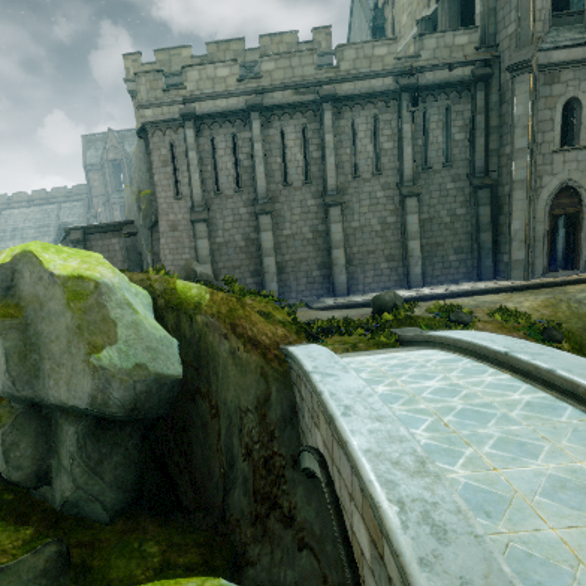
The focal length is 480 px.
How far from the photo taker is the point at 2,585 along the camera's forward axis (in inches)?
320

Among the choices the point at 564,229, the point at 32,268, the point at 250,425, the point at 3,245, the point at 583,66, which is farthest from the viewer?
the point at 3,245

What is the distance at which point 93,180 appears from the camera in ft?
223

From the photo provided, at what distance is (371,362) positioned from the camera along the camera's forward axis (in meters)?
9.76

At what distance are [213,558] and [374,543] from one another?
22.4 feet

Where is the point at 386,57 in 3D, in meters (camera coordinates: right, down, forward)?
(3.76, -9.95, 23.49)

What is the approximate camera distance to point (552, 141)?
74.3ft

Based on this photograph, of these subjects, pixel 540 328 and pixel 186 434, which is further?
pixel 540 328

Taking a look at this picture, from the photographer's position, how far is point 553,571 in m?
3.78

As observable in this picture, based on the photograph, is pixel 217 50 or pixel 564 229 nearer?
pixel 564 229

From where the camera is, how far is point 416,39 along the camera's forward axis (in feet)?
78.3

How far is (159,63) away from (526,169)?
79.2ft

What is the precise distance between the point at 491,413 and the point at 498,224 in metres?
19.6

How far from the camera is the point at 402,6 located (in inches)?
1337

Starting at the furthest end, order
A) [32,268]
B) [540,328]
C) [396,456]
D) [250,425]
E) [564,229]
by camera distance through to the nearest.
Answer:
1. [564,229]
2. [540,328]
3. [250,425]
4. [32,268]
5. [396,456]

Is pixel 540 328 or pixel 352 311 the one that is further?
pixel 352 311

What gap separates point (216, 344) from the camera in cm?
1200

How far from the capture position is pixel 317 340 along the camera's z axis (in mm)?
13564

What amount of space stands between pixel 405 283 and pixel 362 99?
27.7ft

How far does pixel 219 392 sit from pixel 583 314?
497 inches

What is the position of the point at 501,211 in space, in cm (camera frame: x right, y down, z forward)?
(914, -341, 2416)

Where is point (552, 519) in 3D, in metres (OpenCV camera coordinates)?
(2.25, 2.01, 4.34)

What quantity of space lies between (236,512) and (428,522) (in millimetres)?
8468
